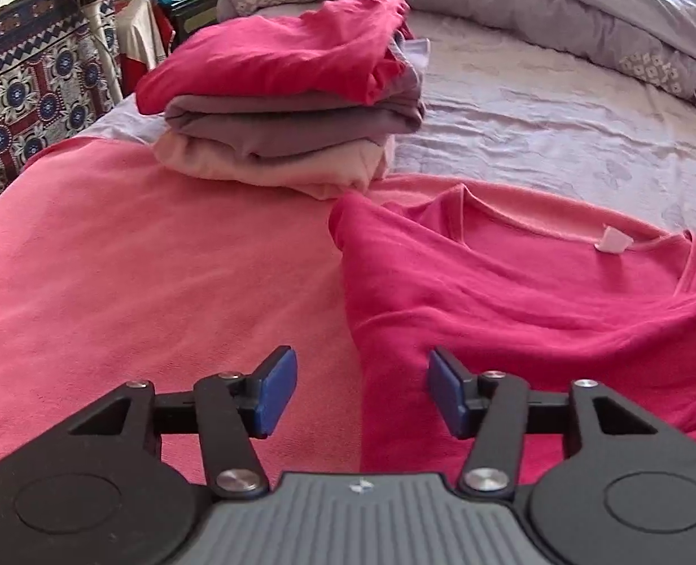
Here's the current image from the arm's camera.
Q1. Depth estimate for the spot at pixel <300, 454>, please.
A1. I'd estimate 18.9cm.

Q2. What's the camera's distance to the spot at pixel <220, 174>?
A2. Roughly 30.1cm from the viewpoint.

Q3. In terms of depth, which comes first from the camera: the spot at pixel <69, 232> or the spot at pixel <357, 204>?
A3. That would be the spot at pixel <357, 204>.

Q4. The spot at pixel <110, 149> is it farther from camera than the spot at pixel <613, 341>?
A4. Yes.

